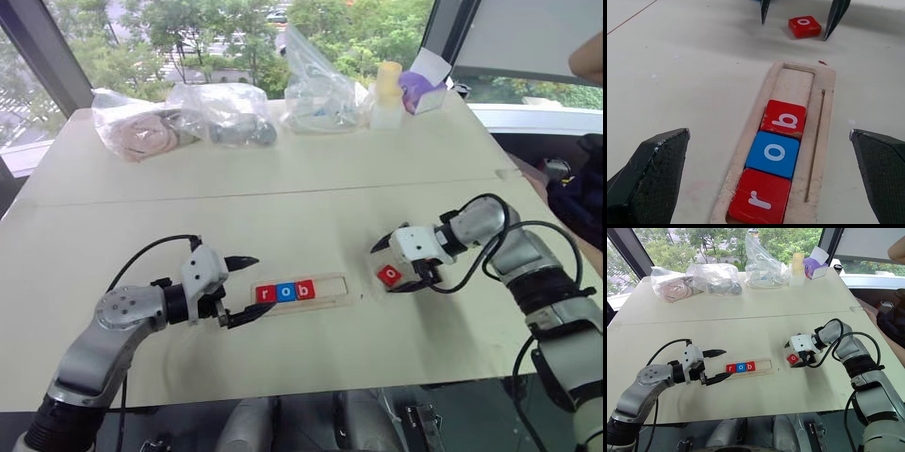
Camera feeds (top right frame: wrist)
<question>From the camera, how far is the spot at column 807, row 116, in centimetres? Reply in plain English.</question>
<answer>Relative to the camera, the spot at column 807, row 116 sits at a depth of 18.6 cm.</answer>
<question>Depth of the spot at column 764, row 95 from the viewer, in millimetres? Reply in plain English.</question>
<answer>Measured from the camera, the spot at column 764, row 95 is 203 mm away.</answer>
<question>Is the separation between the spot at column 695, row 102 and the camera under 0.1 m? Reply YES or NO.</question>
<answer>NO.</answer>
